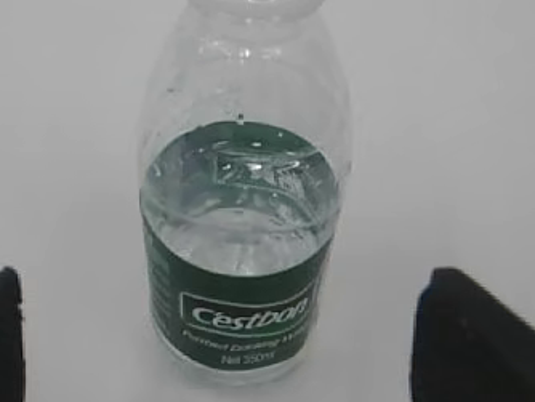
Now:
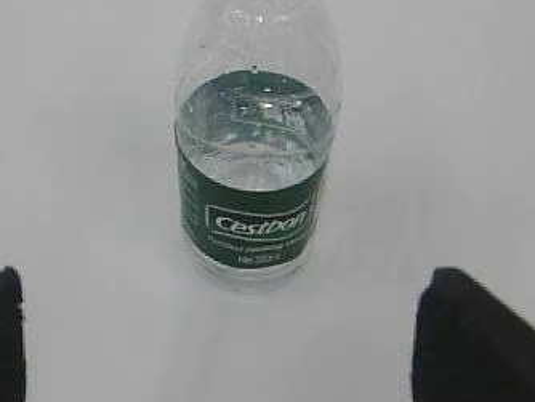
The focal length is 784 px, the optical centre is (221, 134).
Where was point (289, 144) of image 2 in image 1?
[283, 210]
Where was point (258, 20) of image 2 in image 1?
[244, 54]
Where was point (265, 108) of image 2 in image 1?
[254, 169]
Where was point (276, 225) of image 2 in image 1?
[269, 316]
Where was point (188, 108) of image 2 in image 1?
[155, 171]
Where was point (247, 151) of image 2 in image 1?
[231, 223]
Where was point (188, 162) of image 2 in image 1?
[156, 238]
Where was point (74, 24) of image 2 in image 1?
[33, 75]
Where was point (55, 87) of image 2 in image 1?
[7, 146]
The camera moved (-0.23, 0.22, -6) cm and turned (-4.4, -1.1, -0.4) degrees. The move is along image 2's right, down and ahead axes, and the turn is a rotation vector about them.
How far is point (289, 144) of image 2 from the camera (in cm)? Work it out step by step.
Same point in image 1: (283, 210)
Lens distortion: small
Corrected for the turn = (283, 210) rotated by (4.4, 1.1, 0.4) degrees = (298, 150)
Parallax in x = 298 - 289 = 9 px, too small to triangulate
Depth: about 26.9 cm
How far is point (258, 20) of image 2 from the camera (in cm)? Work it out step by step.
Same point in image 1: (244, 54)
Lens distortion: small
Corrected for the turn = (244, 54) rotated by (4.4, 1.1, 0.4) degrees = (260, -7)
Parallax in y = -7 - 20 = -27 px
Pixels from centre = -7 - 134 = -141 px
Depth = (focal length * move down - pixels from centre * move ahead) / parallax = (784 * 0.22 - (-141) * (-6)) / (-27) = (172.48 - 846) / (-27) = -673.52 / (-27) = 24.9 cm
